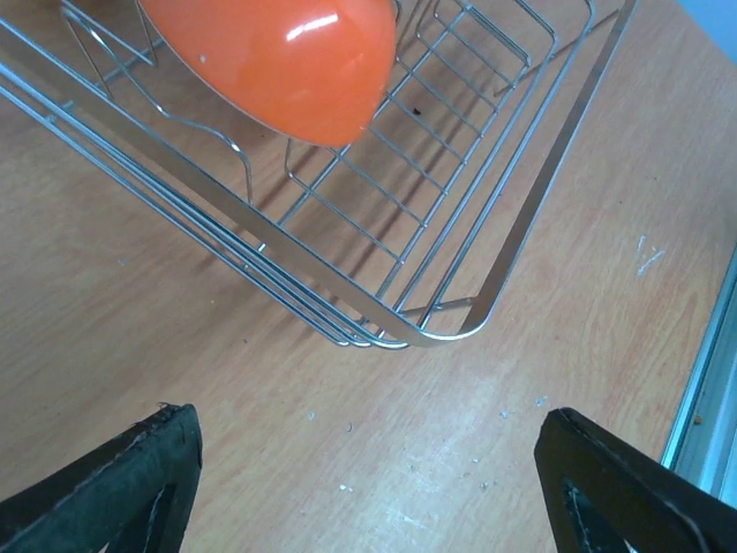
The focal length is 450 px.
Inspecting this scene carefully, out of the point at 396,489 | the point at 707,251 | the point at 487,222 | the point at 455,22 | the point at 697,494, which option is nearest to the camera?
the point at 697,494

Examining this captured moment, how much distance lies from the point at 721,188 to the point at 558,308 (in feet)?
0.902

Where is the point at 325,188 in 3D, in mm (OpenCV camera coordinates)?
(-26, -53, 273)

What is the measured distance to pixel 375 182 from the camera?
28.6 centimetres

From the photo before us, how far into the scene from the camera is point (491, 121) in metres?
0.331

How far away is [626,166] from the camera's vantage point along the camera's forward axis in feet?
1.301

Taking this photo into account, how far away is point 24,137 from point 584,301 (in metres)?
0.352

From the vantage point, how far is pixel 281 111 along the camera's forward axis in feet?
0.552

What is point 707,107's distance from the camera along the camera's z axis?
0.485 meters

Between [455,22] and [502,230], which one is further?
[455,22]

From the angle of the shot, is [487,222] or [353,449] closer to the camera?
[353,449]

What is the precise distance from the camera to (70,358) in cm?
19.7

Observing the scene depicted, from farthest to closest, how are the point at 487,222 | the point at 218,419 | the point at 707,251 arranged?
the point at 707,251
the point at 487,222
the point at 218,419

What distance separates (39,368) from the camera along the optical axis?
19.2 cm

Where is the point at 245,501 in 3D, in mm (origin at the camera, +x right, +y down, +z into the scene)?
(-57, 103, 206)

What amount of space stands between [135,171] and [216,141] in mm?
105

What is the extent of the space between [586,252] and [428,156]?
0.144 m

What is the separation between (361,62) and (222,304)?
0.435 feet

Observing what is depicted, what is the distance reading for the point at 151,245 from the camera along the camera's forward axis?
22.5 cm

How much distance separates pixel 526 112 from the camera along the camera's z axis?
36.6 cm

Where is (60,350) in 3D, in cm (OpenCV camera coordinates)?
(-13.6, 3.3, 19.6)

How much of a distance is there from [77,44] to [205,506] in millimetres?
249

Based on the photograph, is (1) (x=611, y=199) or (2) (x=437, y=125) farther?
(1) (x=611, y=199)
